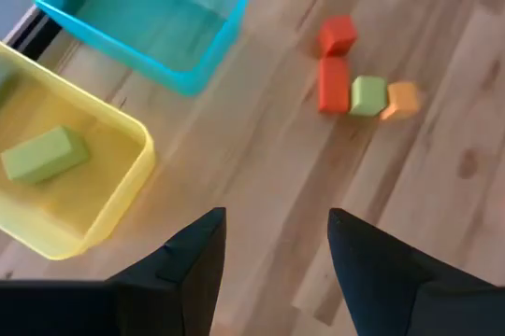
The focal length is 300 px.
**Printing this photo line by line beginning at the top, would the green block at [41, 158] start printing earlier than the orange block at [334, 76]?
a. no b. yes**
a. no

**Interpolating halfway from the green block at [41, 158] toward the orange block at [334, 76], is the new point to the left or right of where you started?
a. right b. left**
a. right

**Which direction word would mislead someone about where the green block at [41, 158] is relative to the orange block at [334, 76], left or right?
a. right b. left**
a. right

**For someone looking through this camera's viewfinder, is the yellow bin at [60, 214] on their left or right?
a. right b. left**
b. left

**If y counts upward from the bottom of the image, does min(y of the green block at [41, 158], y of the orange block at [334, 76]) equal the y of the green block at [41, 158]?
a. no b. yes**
b. yes

